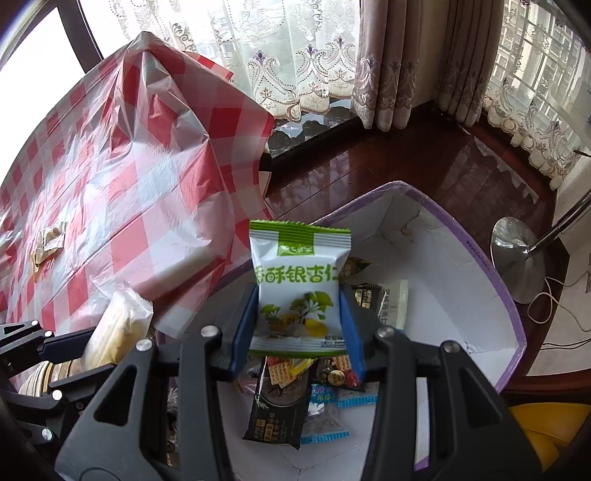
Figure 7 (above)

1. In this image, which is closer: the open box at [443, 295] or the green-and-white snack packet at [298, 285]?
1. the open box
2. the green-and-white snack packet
2
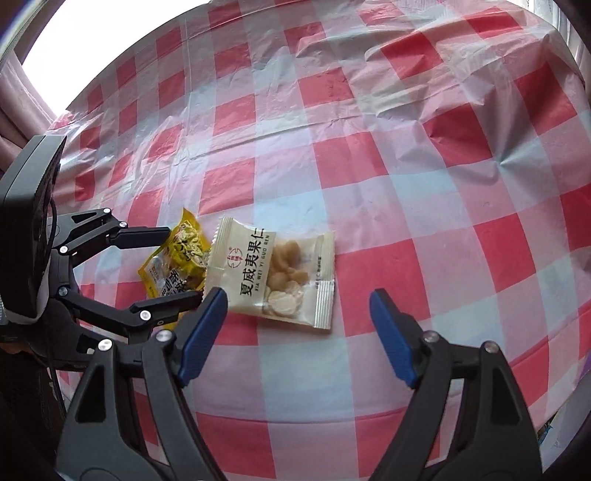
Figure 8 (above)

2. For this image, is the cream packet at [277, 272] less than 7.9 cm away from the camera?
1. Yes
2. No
2
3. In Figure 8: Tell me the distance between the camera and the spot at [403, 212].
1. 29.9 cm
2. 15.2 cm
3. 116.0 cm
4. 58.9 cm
2
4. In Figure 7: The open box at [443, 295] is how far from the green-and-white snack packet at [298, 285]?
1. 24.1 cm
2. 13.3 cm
1
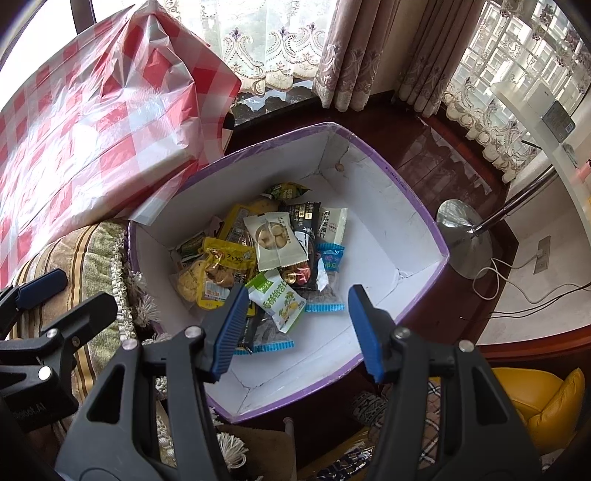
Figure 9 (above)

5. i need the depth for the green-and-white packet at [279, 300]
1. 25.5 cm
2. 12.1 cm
1
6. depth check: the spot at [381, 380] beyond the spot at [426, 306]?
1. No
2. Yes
1
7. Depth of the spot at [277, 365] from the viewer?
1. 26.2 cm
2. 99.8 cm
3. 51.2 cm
1
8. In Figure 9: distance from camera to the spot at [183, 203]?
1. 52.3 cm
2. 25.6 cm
2
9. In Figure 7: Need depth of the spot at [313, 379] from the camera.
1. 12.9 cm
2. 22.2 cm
2
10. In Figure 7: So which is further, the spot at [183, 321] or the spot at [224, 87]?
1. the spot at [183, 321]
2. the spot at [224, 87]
2
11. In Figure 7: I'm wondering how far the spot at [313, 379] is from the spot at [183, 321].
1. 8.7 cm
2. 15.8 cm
2
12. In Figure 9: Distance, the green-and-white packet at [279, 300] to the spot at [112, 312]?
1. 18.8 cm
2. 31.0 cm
1
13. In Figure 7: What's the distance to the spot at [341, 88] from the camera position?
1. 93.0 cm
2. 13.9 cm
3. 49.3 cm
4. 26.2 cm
1
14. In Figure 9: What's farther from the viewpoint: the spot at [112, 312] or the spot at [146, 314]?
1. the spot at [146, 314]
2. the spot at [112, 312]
1
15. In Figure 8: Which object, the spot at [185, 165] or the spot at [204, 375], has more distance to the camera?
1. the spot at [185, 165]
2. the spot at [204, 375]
1
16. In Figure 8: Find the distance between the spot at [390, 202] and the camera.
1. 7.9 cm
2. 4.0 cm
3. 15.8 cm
3
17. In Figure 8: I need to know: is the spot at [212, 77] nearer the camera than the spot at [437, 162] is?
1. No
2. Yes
1
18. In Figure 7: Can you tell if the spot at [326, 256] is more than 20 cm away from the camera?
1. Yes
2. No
2
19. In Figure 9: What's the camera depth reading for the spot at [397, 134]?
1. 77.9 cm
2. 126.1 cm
2
